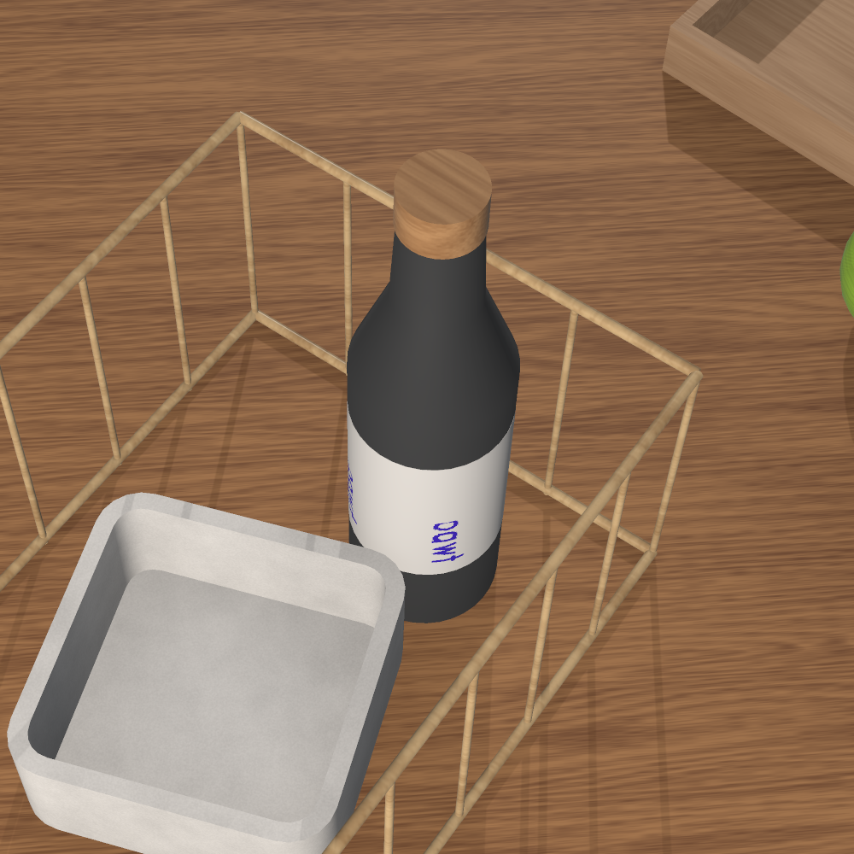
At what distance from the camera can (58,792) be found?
68.1cm

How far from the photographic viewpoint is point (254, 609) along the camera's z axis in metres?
0.76

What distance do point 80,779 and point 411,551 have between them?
0.477 feet

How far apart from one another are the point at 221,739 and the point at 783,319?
0.31 meters

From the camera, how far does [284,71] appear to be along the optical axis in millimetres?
926

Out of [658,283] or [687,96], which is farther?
[687,96]

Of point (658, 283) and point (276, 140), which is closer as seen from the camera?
point (276, 140)

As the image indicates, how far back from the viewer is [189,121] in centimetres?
90.7

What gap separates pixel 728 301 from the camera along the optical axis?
858mm

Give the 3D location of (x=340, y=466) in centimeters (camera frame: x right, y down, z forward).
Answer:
(-3.6, 1.7, 80.5)

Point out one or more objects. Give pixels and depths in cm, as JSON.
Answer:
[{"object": "bottle", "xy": [434, 394], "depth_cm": 64.1}]

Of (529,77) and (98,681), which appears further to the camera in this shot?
(529,77)

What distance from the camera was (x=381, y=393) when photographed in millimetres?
648

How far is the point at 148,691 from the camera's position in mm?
743

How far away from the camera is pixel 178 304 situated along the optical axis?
0.77m

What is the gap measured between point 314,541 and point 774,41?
380mm

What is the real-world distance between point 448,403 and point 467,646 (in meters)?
0.15

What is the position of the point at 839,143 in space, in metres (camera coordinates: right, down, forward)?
(0.189, -0.130, 0.884)
